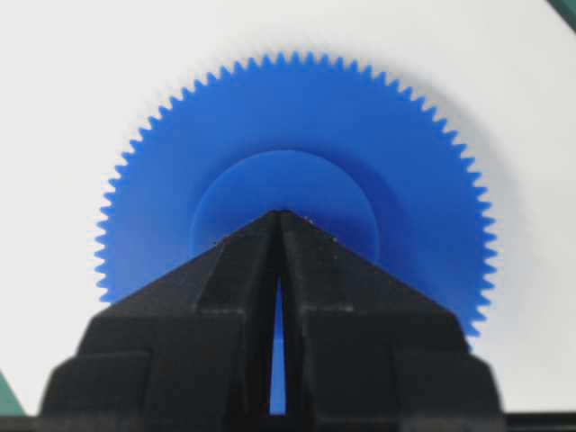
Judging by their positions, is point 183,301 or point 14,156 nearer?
point 183,301

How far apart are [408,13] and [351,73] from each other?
0.03m

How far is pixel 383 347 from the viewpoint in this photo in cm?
7.9

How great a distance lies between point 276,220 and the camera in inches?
6.36

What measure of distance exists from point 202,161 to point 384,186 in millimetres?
54

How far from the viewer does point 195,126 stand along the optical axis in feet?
0.56

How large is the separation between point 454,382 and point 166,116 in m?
0.13

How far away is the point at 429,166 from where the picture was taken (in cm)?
16.9

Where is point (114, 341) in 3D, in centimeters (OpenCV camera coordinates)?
(-2.3, 1.6, 7.9)

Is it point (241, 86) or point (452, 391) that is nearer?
point (452, 391)

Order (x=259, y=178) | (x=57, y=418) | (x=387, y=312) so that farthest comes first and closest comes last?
(x=259, y=178) → (x=387, y=312) → (x=57, y=418)

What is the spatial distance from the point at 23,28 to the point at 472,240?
162mm

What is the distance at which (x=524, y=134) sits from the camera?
17.6 centimetres

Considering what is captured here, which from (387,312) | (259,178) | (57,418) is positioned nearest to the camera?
(57,418)

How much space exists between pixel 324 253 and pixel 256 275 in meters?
0.02

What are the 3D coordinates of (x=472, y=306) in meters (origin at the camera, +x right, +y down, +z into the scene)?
(0.054, 0.024, 0.168)

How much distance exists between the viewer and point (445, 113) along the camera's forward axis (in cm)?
17.9

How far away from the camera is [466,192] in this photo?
0.17 m

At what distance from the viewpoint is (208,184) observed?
0.17 meters

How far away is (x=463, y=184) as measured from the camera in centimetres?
16.9

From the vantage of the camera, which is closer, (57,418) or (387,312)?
(57,418)

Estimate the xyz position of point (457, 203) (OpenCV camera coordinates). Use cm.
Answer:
(5.0, -0.6, 16.9)

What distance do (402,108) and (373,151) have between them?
15 mm
